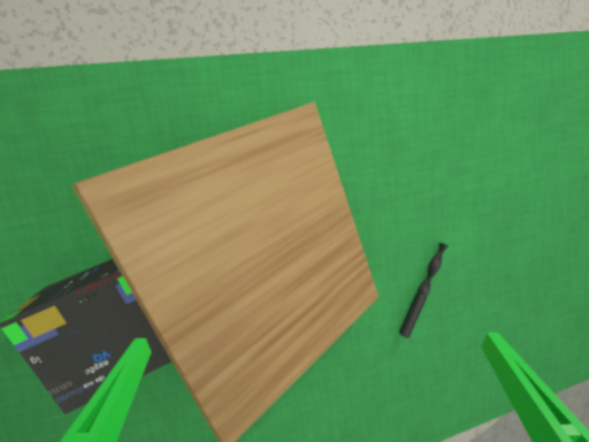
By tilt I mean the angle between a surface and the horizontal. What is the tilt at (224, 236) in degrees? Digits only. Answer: 24
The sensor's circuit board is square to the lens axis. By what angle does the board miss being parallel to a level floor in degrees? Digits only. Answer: 19
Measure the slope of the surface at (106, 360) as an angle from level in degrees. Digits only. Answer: 0
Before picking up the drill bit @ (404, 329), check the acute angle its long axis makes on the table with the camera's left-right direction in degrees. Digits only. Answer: 67
